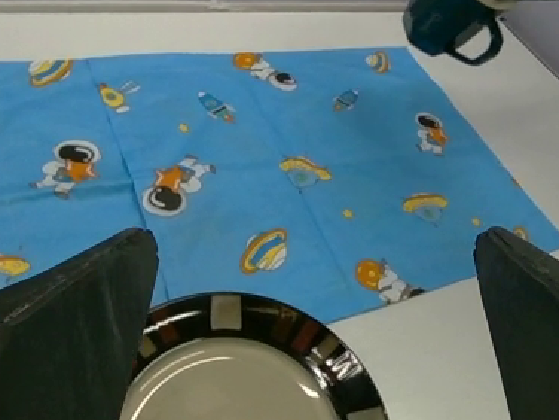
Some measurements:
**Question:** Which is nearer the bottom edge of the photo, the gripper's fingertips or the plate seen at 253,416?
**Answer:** the plate seen at 253,416

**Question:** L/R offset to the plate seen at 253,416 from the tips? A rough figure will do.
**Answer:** left by 5 cm

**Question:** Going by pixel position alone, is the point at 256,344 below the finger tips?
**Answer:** yes

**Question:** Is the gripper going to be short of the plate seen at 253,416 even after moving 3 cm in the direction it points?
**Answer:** yes

